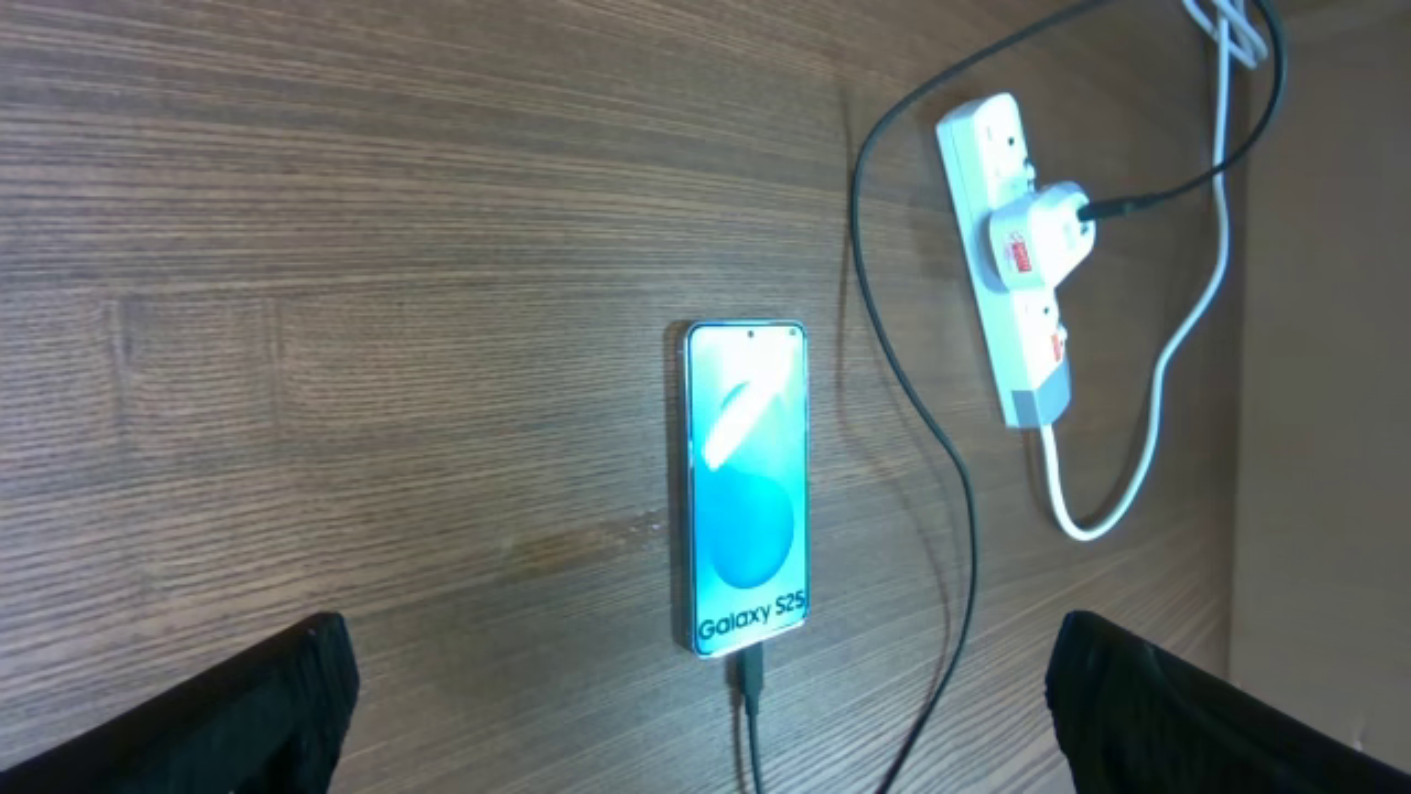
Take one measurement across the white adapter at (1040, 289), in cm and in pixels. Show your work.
True size ≈ 20.4 cm
Endpoints: (995, 95), (1067, 402)
Apparent size = √((1067 − 995)² + (402 − 95)²) = 315 px
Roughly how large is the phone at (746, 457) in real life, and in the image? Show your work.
True size ≈ 14.6 cm
Endpoints: (746, 323), (746, 645)
Apparent size = 645 − 323 = 322 px
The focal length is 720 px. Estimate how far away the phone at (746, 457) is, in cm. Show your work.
Distance = focal length × true size / apparent size = 720 × 14.6 / 322 = 32.6 cm
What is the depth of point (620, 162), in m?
0.285
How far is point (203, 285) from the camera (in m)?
0.202
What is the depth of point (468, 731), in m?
0.257
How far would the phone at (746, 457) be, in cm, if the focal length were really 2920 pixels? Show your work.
Distance = focal length × true size / apparent size = 2920 × 14.6 / 322 = 132.4 cm
